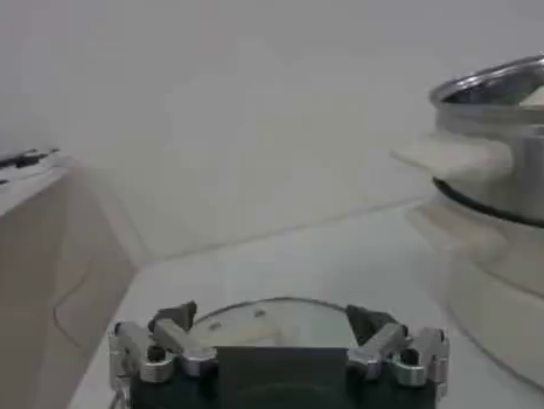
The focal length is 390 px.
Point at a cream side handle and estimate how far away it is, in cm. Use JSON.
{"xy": [457, 157], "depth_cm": 25.3}
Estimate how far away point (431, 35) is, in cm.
56.7
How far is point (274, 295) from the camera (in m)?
0.52
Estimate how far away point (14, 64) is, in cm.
57.4
